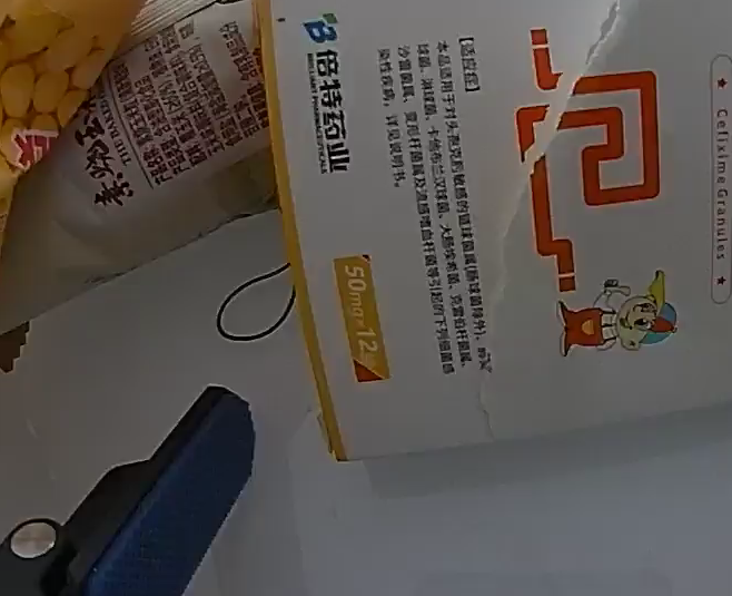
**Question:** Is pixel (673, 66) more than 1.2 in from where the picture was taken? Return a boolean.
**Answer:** true

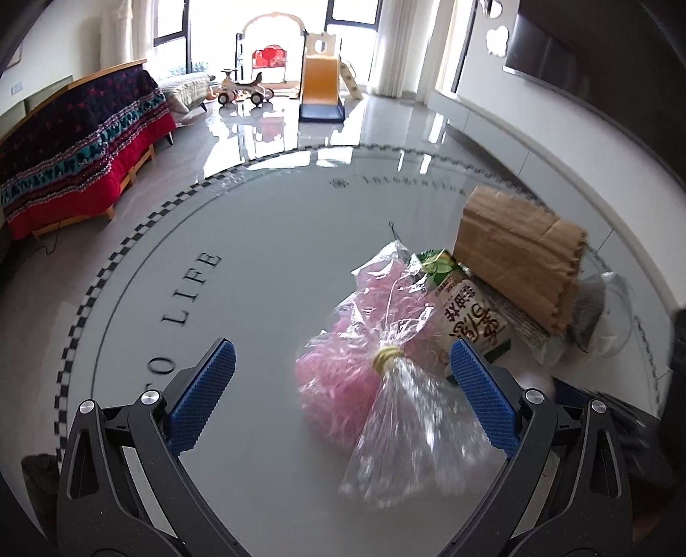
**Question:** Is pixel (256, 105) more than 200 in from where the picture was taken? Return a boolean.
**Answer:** false

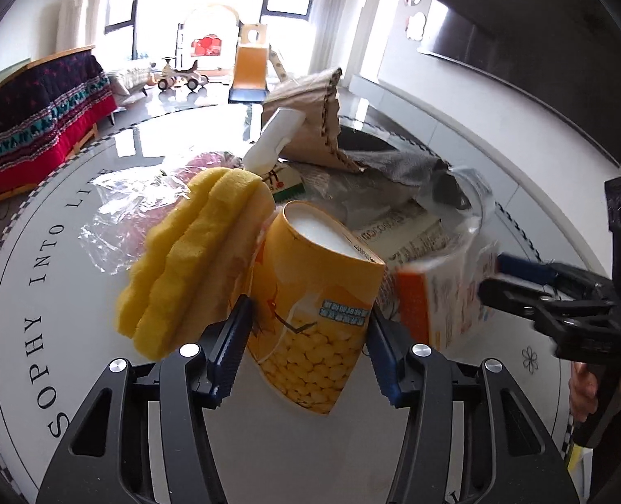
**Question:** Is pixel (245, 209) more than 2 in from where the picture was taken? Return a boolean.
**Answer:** true

